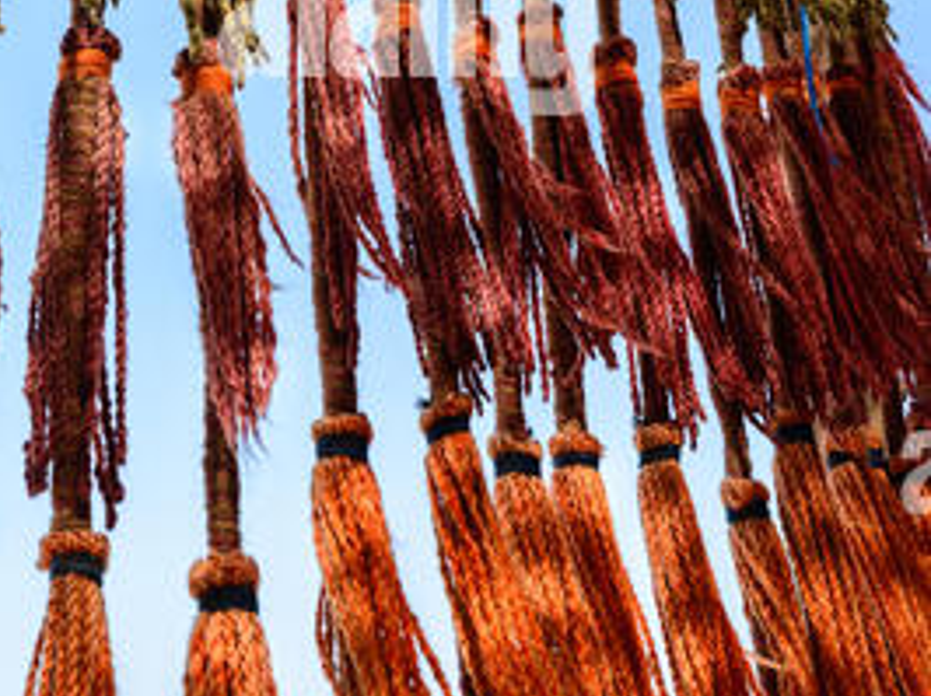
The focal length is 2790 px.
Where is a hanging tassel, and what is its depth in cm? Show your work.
Pixel: (82, 281)
Edges: (75, 512), (89, 29)
Apparent size = √((89 − 75)² + (512 − 29)²) = 483 px
Real size ≈ 18.1 cm
Distance from the camera = focal length × real size ÷ apparent size = 2790 × 18.1 ÷ 483 = 104.6 cm
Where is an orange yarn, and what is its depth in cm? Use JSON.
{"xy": [376, 638], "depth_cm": 101.3}
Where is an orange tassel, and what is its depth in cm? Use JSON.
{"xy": [698, 631], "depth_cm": 113.4}
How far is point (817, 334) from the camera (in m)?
1.217
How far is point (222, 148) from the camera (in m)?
1.078
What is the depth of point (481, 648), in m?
1.043
